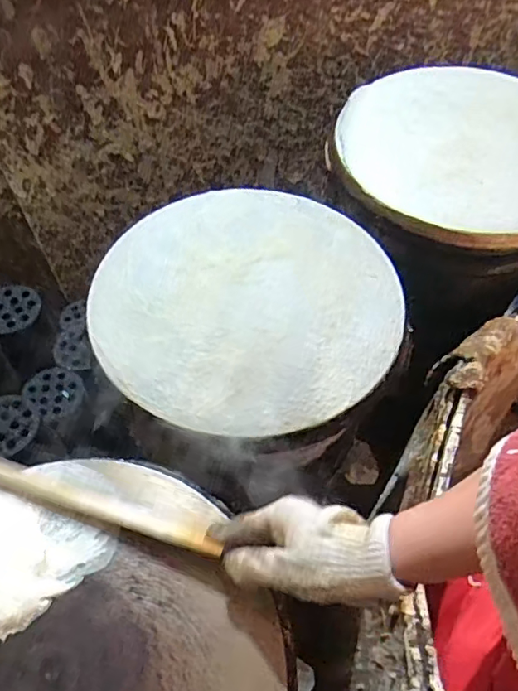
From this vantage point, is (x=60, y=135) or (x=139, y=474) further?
(x=60, y=135)

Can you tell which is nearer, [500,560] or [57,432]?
[500,560]

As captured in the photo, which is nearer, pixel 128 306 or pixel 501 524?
pixel 501 524

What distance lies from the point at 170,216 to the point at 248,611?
1.720 ft

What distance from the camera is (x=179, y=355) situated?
0.615m

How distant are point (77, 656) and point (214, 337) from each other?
0.346 m

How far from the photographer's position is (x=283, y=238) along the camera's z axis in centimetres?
72.2

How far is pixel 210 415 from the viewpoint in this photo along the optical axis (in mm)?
572

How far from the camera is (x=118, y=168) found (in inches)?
46.94

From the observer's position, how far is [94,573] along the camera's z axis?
0.474 metres

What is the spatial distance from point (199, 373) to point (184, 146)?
0.744m

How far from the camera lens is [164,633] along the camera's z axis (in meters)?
0.446

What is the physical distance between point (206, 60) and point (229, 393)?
0.758 m

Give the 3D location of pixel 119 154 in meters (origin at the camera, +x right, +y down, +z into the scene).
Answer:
(-0.303, -0.412, 1.167)

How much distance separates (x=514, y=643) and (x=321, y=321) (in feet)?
1.423

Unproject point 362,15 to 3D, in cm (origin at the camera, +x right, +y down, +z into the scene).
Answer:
(19.0, -61.0, 102.4)

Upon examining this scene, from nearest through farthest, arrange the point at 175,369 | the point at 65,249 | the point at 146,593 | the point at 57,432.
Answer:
the point at 146,593
the point at 175,369
the point at 57,432
the point at 65,249

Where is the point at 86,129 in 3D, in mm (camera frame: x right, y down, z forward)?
(-356, -444, 1110)

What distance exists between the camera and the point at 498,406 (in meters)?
1.208

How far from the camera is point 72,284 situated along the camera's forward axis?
1.411 m

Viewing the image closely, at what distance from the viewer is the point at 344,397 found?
0.590 m

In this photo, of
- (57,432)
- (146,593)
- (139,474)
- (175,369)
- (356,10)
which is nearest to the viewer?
(146,593)

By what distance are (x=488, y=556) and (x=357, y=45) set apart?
3.488 ft
